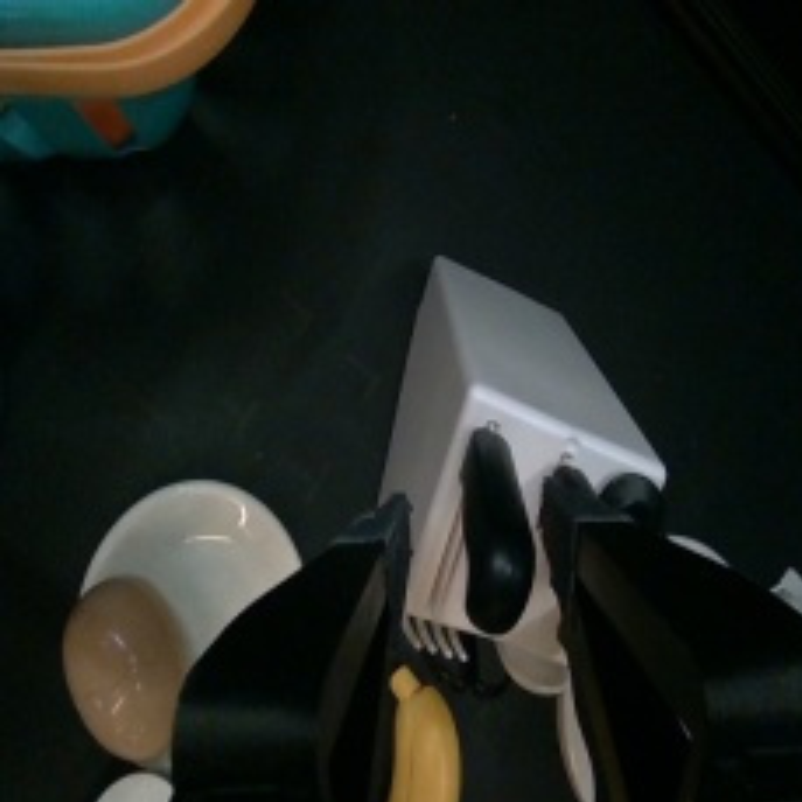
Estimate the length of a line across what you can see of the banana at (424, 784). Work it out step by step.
True size ≈ 3.3 cm
Opposite edges: (390, 781), (459, 788)
Size in the image = sqrt((459 - 390)^2 + (788 - 781)^2) = 69 px
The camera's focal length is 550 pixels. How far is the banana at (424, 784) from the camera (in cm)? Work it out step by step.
Distance from the camera = focal length * true size / size in the image = 550 * 3.3 / 69 = 26.3 cm
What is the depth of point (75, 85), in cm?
15.1
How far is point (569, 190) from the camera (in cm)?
33.0
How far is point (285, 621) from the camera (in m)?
0.09
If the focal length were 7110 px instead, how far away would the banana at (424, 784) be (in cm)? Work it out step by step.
Distance from the camera = focal length * true size / size in the image = 7110 * 3.3 / 69 = 340.0 cm
